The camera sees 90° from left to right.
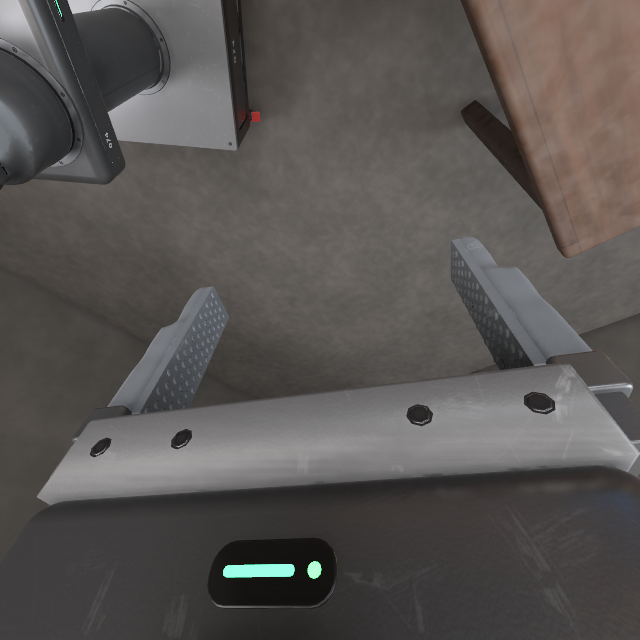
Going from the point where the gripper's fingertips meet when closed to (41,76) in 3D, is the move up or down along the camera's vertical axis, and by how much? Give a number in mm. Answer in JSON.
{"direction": "up", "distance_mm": 331}

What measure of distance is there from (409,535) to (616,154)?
2.460 ft

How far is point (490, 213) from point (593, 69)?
1.100m

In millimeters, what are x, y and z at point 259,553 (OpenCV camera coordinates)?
(-9, 35, 48)

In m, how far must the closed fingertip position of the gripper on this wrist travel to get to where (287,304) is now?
1.795

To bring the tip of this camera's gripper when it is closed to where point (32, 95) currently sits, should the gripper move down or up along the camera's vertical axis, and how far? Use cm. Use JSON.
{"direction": "up", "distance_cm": 28.7}

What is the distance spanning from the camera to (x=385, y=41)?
1.043m

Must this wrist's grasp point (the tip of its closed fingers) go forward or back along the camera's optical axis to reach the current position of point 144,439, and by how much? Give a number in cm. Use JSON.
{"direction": "back", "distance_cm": 8.1}

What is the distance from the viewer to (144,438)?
0.238 ft

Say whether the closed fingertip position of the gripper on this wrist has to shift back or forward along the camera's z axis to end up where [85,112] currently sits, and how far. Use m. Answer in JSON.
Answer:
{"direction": "forward", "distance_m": 0.352}

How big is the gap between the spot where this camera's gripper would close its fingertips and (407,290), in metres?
1.752

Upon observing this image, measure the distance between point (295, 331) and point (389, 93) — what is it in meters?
1.376

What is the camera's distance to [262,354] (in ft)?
7.592

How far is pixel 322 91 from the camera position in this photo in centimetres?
114.6

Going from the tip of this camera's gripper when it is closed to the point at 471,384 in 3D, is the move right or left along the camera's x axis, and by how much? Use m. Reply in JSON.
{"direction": "right", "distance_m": 0.026}

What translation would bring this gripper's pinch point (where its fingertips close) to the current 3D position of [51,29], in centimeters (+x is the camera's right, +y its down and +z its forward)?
(-36.7, -37.4, 28.0)

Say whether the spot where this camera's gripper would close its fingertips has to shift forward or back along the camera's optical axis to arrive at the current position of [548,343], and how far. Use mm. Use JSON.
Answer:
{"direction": "back", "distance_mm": 72}

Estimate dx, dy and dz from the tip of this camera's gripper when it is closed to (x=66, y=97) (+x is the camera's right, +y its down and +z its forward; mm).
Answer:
(-381, -312, 323)

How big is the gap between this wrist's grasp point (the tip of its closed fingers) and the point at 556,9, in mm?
545

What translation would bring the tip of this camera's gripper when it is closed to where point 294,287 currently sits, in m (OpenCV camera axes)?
(-0.150, -0.168, 1.680)
